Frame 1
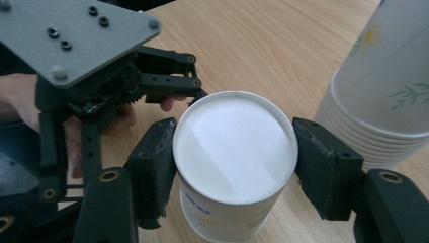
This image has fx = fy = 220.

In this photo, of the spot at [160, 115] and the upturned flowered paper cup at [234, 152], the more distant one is the spot at [160, 115].
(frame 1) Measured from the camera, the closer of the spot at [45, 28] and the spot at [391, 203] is the spot at [391, 203].
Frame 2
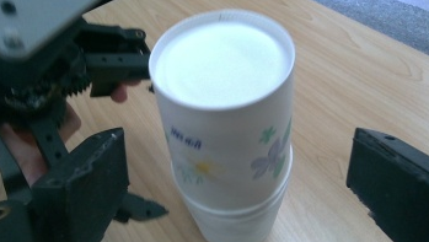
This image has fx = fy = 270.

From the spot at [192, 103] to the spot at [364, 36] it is 37 centimeters.
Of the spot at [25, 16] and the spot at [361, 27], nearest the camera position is the spot at [25, 16].
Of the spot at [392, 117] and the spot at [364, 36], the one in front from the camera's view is the spot at [392, 117].
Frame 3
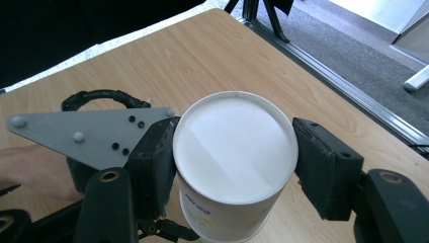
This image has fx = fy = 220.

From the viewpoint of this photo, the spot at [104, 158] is 14 centimeters away.
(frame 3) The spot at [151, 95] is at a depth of 43 centimeters.
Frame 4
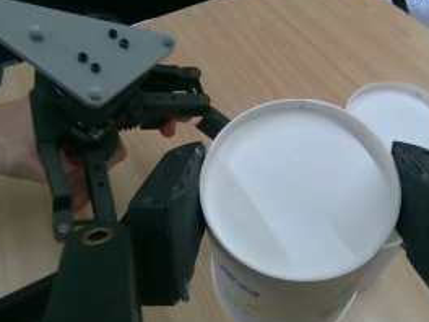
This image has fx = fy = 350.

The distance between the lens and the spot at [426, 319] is 26 centimeters.
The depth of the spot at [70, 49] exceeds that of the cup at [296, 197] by 9 centimeters.
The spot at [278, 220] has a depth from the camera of 8 centimeters.
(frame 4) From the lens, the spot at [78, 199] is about 23 centimeters away.
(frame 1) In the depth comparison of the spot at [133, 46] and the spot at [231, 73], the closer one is the spot at [133, 46].
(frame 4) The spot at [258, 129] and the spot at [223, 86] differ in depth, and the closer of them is the spot at [258, 129].
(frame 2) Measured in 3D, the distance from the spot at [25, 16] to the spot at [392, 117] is 33 centimeters.
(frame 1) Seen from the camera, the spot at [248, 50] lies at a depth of 35 centimeters.
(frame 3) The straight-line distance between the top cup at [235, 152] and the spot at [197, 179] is 2 centimeters.
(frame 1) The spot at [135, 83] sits 16 centimeters from the camera.
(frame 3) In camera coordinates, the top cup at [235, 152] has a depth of 9 centimeters.
